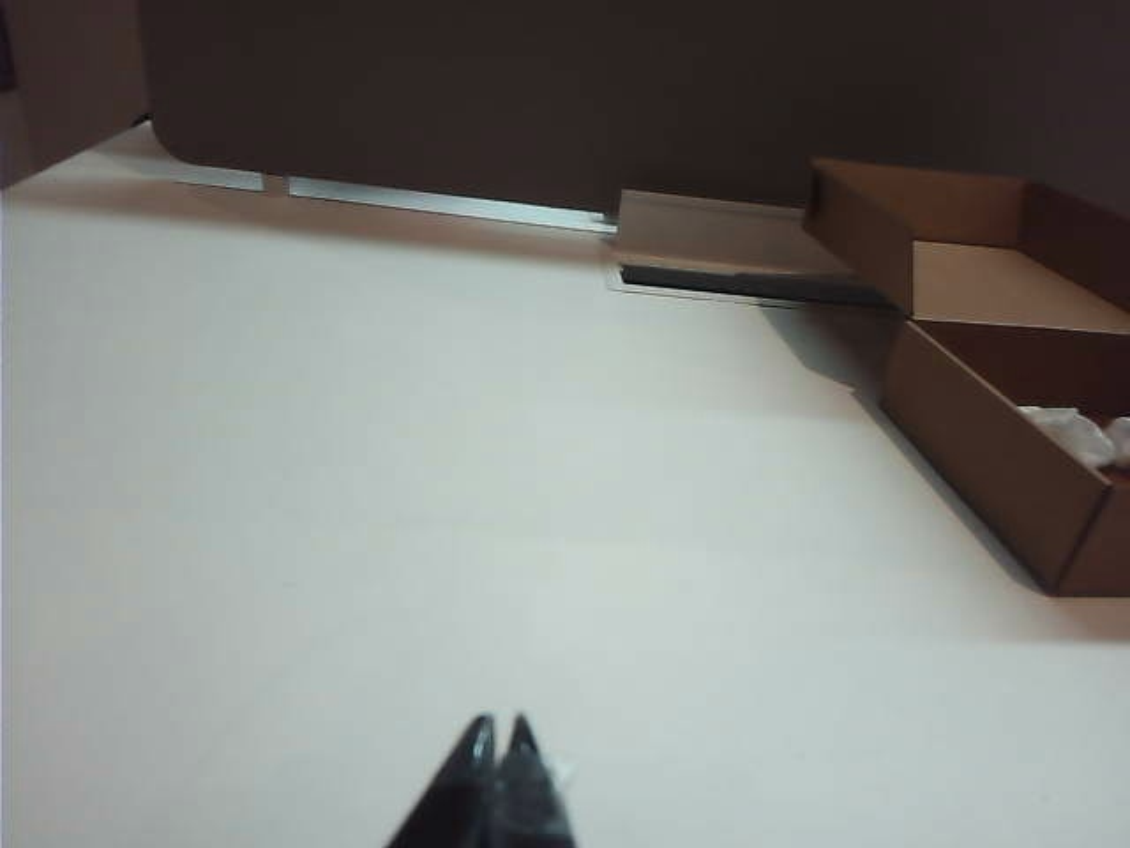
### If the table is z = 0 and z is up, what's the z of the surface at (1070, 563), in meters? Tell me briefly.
It's 0.020 m up.

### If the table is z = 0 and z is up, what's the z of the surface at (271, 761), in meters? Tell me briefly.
Its height is 0.000 m.

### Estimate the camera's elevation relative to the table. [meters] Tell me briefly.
It's 0.231 m up.

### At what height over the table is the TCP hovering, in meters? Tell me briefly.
The drop is 0.149 m.

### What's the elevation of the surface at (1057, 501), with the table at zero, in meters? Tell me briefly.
It's 0.040 m up.

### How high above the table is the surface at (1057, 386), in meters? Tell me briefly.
Its height is 0.021 m.

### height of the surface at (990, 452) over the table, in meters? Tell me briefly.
Its height is 0.034 m.

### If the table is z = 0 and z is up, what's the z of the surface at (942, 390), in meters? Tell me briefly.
It's 0.040 m up.

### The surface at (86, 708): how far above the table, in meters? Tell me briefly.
Its height is 0.000 m.

